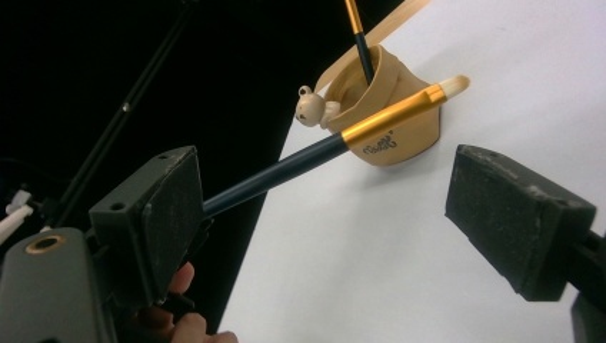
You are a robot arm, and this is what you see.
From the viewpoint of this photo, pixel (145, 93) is 1085 millimeters away.
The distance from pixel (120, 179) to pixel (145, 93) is 311 millimeters.
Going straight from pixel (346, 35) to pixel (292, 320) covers 1281 millimeters.
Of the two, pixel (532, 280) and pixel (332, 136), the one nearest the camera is pixel (532, 280).
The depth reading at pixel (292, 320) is 309 millimeters.
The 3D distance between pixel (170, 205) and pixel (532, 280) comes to 87 millimeters.
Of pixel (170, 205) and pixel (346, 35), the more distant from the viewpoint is pixel (346, 35).
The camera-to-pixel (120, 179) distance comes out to 1011 millimeters.
